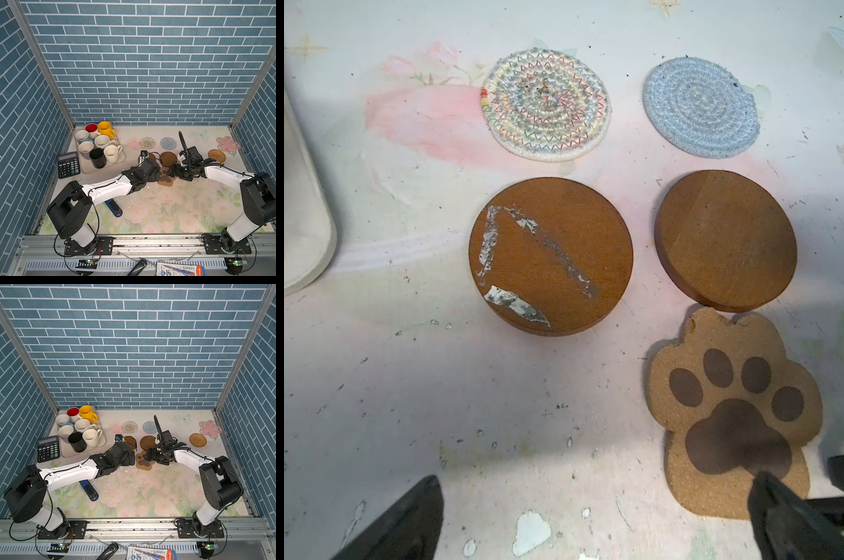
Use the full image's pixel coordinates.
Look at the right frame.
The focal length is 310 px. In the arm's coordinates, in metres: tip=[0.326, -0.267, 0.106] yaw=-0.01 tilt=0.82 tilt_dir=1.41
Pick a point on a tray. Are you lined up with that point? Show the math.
Tray: pixel (321, 232)
Where the gripper would land, going straight down: (566, 457)
Gap right in the image ~ -0.157 m
Gap up in the image ~ 0.123 m
Image right, in the arm's axes = (cos(yaw), sin(yaw)) = (cos(-0.01), sin(-0.01)) = (1.000, -0.010)
Image up, in the arm's axes = (-sin(yaw), cos(yaw)) = (0.010, 1.000)
Move = gap right * image right + gap up * image up = -0.157 * (1.000, -0.010) + 0.123 * (0.010, 1.000) = (-0.156, 0.125) m
New position = tip + move = (0.326, -0.267) + (-0.156, 0.125) = (0.170, -0.142) m
Distance to move = sqrt((-0.156)**2 + 0.125**2) = 0.200 m
Lined up (within 0.02 m)? 0.200 >= 0.02, so no
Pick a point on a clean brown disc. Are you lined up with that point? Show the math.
Clean brown disc: pixel (726, 236)
Where the gripper would land, going straight down: (566, 457)
Gap right in the image ~ 0.115 m
Gap up in the image ~ 0.138 m
Image right, in the arm's axes = (cos(yaw), sin(yaw)) = (cos(-0.01), sin(-0.01)) = (1.000, -0.010)
Image up, in the arm's axes = (-sin(yaw), cos(yaw)) = (0.010, 1.000)
Move = gap right * image right + gap up * image up = 0.115 * (1.000, -0.010) + 0.138 * (0.010, 1.000) = (0.116, 0.137) m
New position = tip + move = (0.326, -0.267) + (0.116, 0.137) = (0.442, -0.130) m
Distance to move = sqrt(0.116**2 + 0.137**2) = 0.180 m
Lined up (within 0.02 m)? 0.180 >= 0.02, so no
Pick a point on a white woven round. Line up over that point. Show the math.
White woven round: pixel (546, 103)
Where the gripper would land, going straight down: (566, 457)
Gap right in the image ~ -0.023 m
Gap up in the image ~ 0.246 m
Image right, in the arm's axes = (cos(yaw), sin(yaw)) = (cos(-0.01), sin(-0.01)) = (1.000, -0.010)
Image up, in the arm's axes = (-sin(yaw), cos(yaw)) = (0.010, 1.000)
Move = gap right * image right + gap up * image up = -0.023 * (1.000, -0.010) + 0.246 * (0.010, 1.000) = (-0.021, 0.246) m
New position = tip + move = (0.326, -0.267) + (-0.021, 0.246) = (0.305, -0.021) m
Distance to move = sqrt((-0.021)**2 + 0.246**2) = 0.247 m
Lined up before moving (within 0.02 m)? 0.247 >= 0.02, so no
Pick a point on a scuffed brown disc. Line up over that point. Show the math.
Scuffed brown disc: pixel (551, 252)
Where the gripper would land, going straight down: (566, 457)
Gap right in the image ~ -0.014 m
Gap up in the image ~ 0.116 m
Image right, in the arm's axes = (cos(yaw), sin(yaw)) = (cos(-0.01), sin(-0.01)) = (1.000, -0.010)
Image up, in the arm's axes = (-sin(yaw), cos(yaw)) = (0.010, 1.000)
Move = gap right * image right + gap up * image up = -0.014 * (1.000, -0.010) + 0.116 * (0.010, 1.000) = (-0.013, 0.116) m
New position = tip + move = (0.326, -0.267) + (-0.013, 0.116) = (0.313, -0.151) m
Distance to move = sqrt((-0.013)**2 + 0.116**2) = 0.117 m
Lined up before moving (within 0.02 m)? 0.117 >= 0.02, so no
